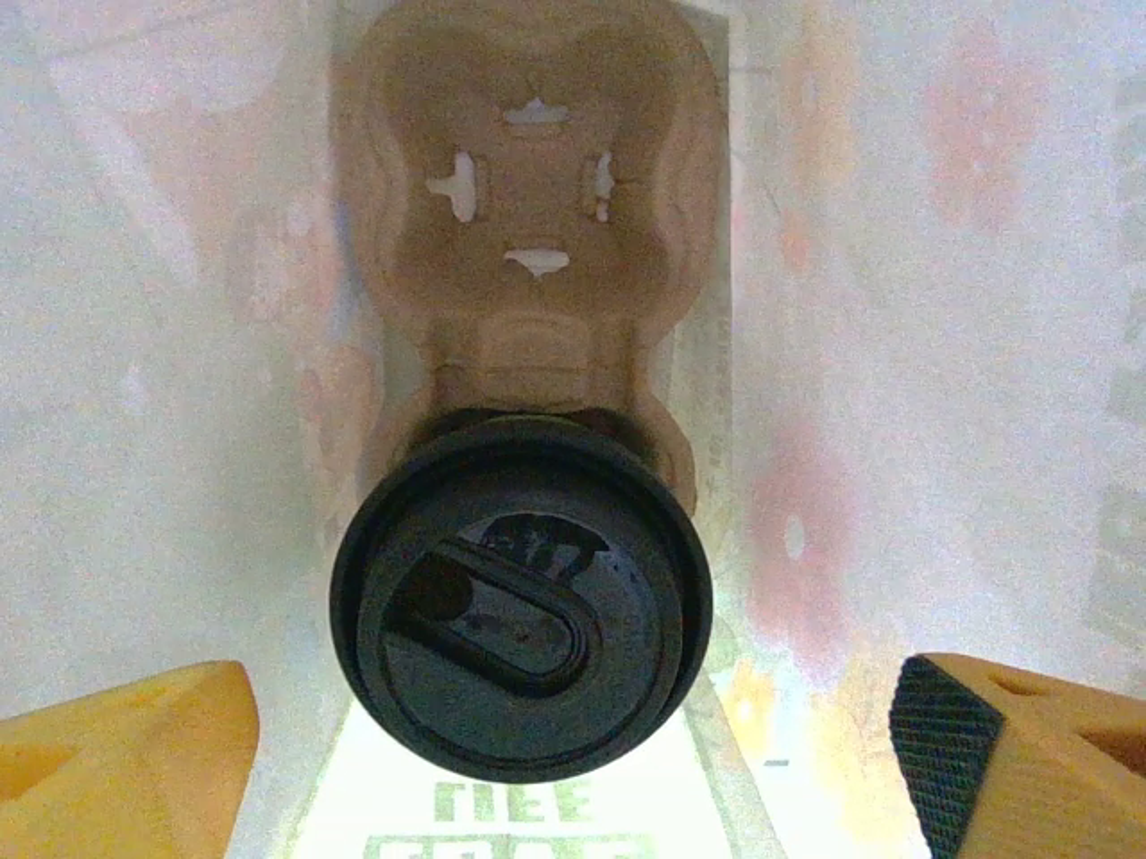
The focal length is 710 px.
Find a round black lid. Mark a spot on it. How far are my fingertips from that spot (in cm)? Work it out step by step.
Where the fingertips would meet: pixel (575, 697), depth ≈ 9.3 cm
Round black lid: pixel (523, 586), depth ≈ 15.0 cm
Forward = object depth − fingertip depth = 15.0 − 9.3 = 5.7 cm
Right of the fingertips ≈ -1.0 cm
Down from the fingertips ≈ -0.2 cm
Total distance = √(forward² + right² + down²) = √(5.7² + (-1.0)² + (-0.2)²) = 5.8 cm
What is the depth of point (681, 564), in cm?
15.9
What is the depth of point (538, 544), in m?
0.148
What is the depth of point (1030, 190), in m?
0.243
